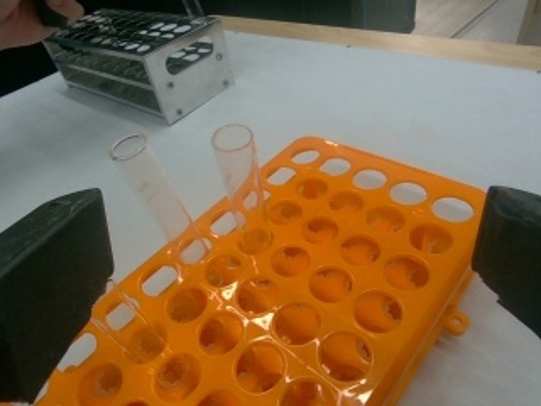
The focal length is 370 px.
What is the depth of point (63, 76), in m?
0.504
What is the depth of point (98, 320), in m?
0.163
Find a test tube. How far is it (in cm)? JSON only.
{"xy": [232, 141], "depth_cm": 13.5}
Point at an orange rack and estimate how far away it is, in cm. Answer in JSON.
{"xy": [303, 323], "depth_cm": 15.0}
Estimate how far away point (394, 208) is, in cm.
18.1
